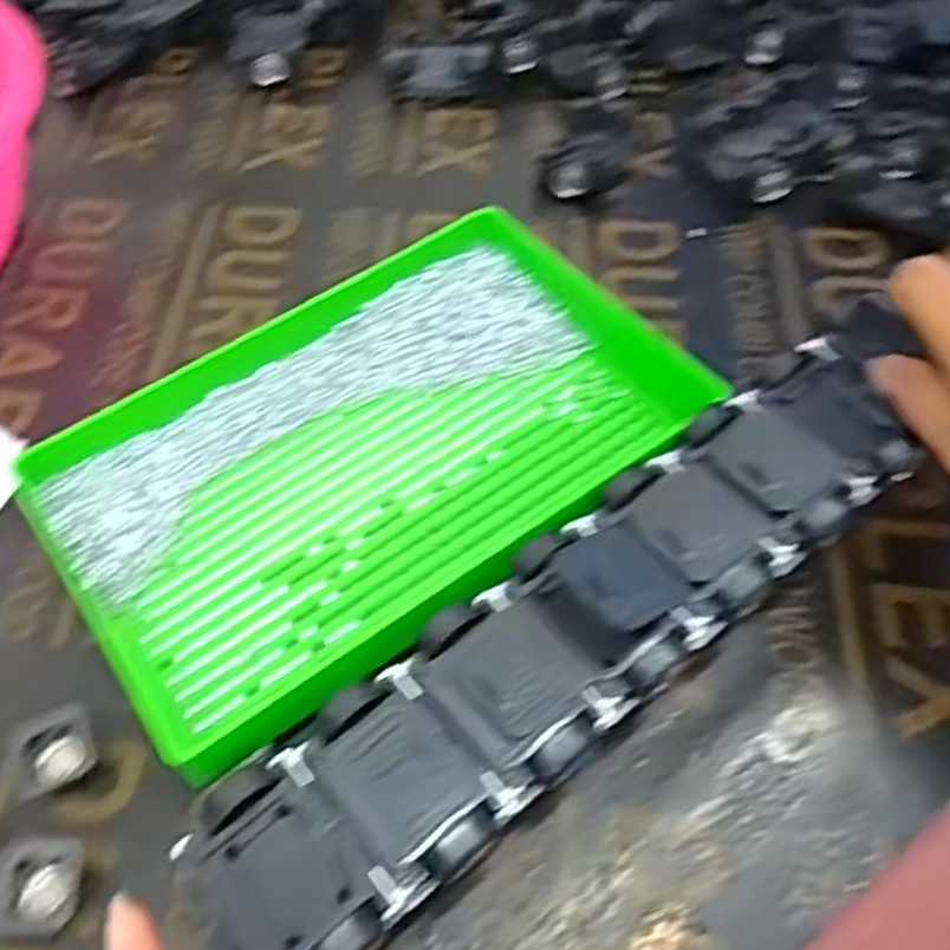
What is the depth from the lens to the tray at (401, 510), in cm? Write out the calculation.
Edge pixels: (97, 645), (629, 305)
Physical span across the line of sight ≈ 25.5 cm
Span in pixels = sqrt((629 - 97)^2 + (645 - 305)^2) = 631 px
Focal length ≈ 910 px
Distance = focal length * physical span / span in pixels = 910 * 25.5 / 631 = 36.8 cm
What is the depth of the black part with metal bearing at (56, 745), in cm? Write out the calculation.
Edge pixels: (17, 758), (95, 740)
Physical span across the line of sight ≈ 2.8 cm
Span in pixels = sqrt((95 - 17)^2 + (758 - 740)^2) = 80 px
Distance = focal length * physical span / span in pixels = 910 * 2.8 / 80 = 31.9 cm
